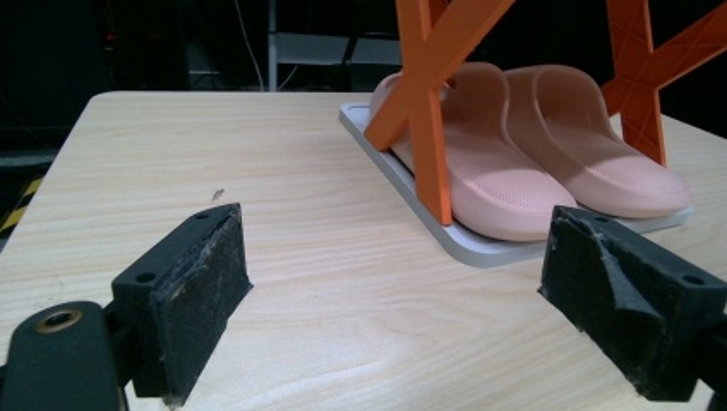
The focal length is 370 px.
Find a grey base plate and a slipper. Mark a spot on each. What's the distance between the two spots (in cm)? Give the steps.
Grey base plate: at (482, 252), depth ≈ 23.3 cm
Slipper: at (616, 182), depth ≈ 27.4 cm
Gap in the image plane ≈ 12.2 cm
Depth gap = 27.4 - 23.3 = 4.1 cm
Straight-line distance = √(gap in the image plane² + depth gap²) = √(12.2² + 4.1²) = 12.9 cm
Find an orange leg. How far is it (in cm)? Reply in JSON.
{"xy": [647, 69], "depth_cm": 33.3}
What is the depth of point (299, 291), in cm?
20.3
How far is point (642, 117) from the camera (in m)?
0.34
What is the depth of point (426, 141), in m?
0.25
